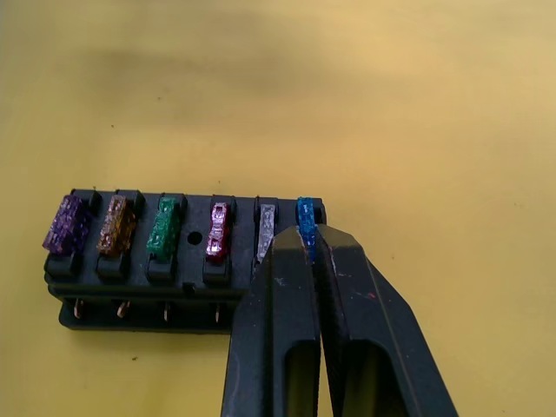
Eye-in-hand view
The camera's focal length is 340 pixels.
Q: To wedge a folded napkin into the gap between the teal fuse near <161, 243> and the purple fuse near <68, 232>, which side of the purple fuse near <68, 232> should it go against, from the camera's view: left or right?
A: right
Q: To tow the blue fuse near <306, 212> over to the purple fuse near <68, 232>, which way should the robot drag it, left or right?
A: left
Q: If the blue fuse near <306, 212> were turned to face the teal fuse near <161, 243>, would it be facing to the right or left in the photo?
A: left
